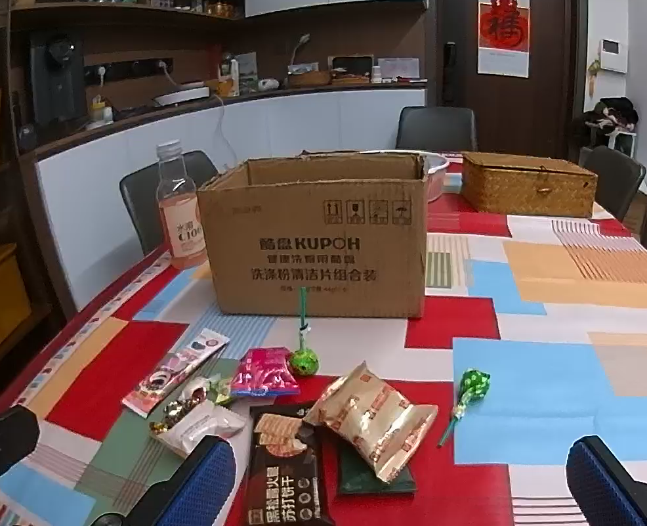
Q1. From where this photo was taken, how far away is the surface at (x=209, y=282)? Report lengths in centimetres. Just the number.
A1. 56.0

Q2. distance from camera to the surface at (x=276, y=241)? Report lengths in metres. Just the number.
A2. 0.411

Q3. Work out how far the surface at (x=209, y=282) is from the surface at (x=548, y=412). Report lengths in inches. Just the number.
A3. 17.9

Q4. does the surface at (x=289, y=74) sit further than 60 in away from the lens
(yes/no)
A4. yes

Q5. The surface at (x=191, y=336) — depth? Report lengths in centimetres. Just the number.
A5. 44.1

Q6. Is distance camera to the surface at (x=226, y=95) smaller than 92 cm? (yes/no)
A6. no

